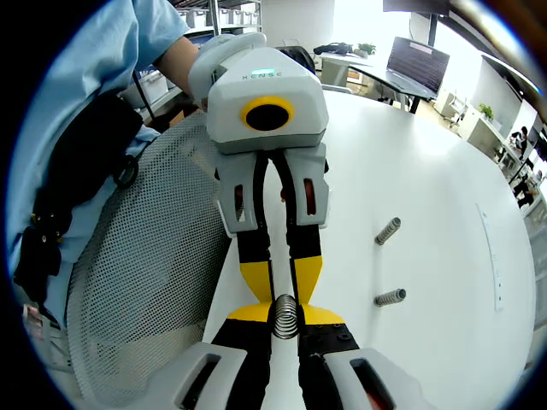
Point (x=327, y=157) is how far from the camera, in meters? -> 0.339 meters.
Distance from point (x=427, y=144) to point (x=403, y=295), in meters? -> 0.506 meters.
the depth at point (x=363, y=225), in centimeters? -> 25.9 centimeters.
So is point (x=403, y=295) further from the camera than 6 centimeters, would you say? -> Yes.
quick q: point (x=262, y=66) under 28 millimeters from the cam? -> No.
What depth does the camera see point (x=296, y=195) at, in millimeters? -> 126 millimeters.
